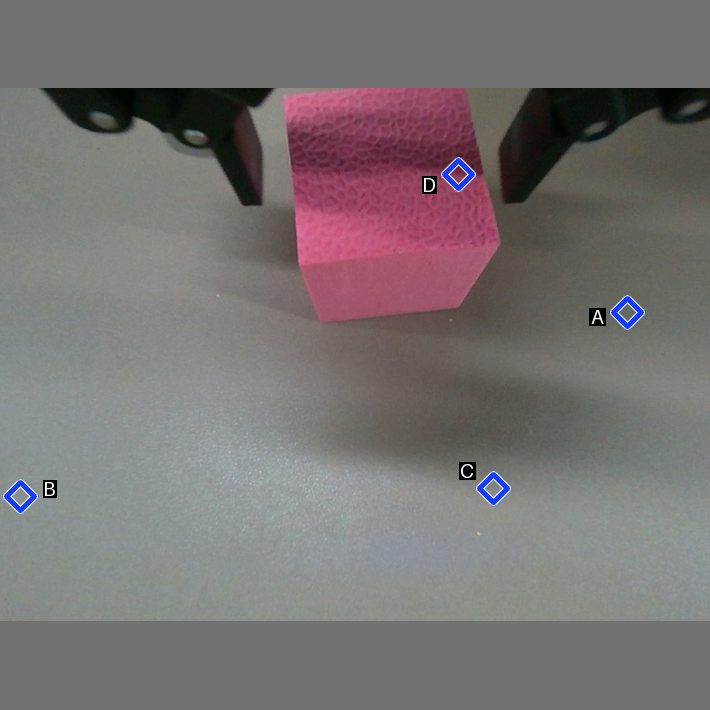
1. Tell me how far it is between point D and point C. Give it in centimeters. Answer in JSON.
{"answer_cm": 11}
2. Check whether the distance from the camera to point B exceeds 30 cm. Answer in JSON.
{"answer": false}
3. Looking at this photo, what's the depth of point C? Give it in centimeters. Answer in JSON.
{"answer_cm": 16}
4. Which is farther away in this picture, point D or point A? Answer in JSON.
{"answer": "point A"}
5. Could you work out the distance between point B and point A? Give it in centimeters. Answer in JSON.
{"answer_cm": 26}
